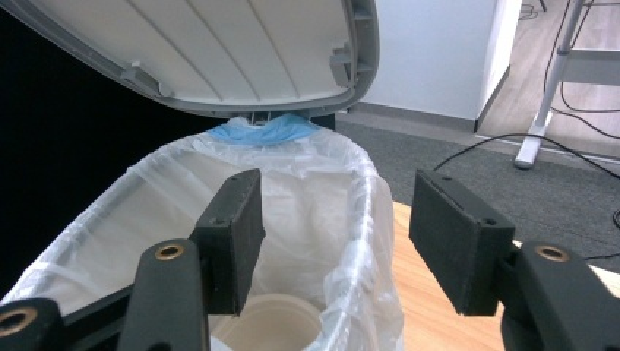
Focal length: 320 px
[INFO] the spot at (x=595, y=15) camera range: 228.7 cm.
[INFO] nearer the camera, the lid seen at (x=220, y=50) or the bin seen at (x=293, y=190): The lid.
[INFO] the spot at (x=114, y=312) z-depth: 6.5 cm.
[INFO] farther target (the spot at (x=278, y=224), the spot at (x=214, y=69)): The spot at (x=278, y=224).
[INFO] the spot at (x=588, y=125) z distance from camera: 149.6 cm.
